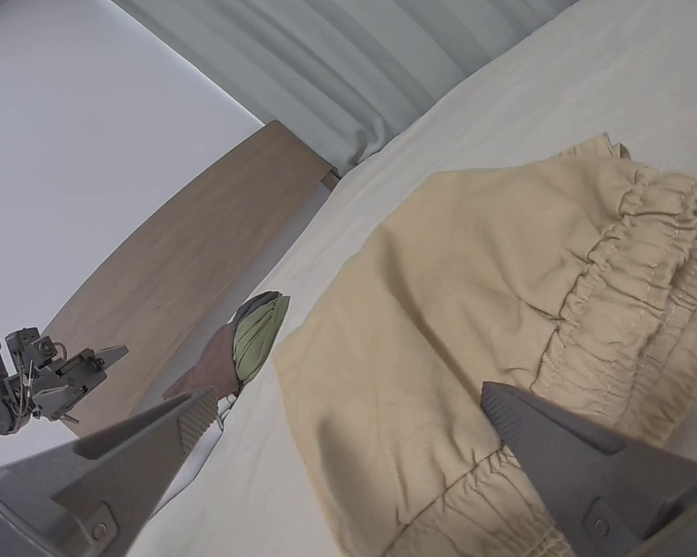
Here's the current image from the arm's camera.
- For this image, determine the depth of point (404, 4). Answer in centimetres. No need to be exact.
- The camera is 67 centimetres from point (404, 4).
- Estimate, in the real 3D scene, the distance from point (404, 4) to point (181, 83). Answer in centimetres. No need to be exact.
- My estimate is 112 centimetres.
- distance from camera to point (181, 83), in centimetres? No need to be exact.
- Maybe 109 centimetres.
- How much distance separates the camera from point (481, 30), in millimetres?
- 627 millimetres from the camera.
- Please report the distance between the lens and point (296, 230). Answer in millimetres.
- Its depth is about 1197 millimetres.
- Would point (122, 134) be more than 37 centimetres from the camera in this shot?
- yes
